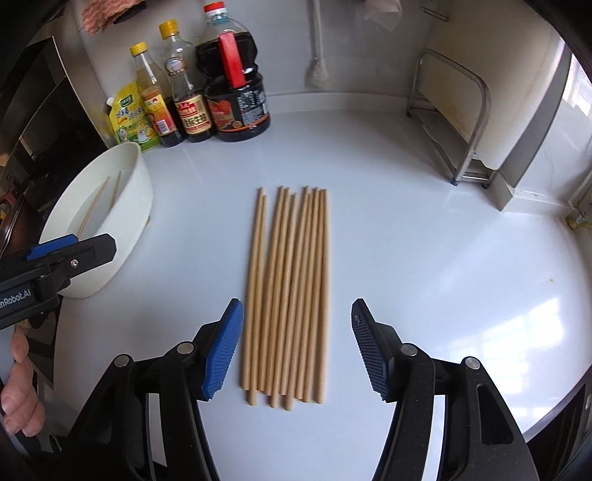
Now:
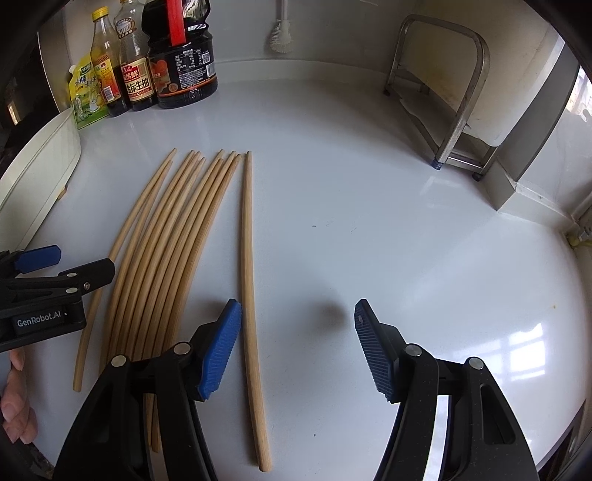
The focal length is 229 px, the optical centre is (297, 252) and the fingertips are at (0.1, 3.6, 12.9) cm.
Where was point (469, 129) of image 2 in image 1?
[476, 157]
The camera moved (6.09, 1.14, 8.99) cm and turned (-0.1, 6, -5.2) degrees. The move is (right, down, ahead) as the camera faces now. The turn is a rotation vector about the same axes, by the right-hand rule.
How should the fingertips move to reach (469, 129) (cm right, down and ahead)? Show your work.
Same point in image 1: (476, 157)
Lens distortion: too large to triangulate
Depth by eye ≈ 14.9 cm
Right of the camera ≈ 16.6 cm
Down from the camera ≈ -11.9 cm
Offset = (right, down, depth) - fingertips = (16.6, -11.9, 14.9) - (0.1, 3.6, 12.9) = (16.5, -15.5, 2.0) cm
If I closed now, would that point be between the fingertips? no
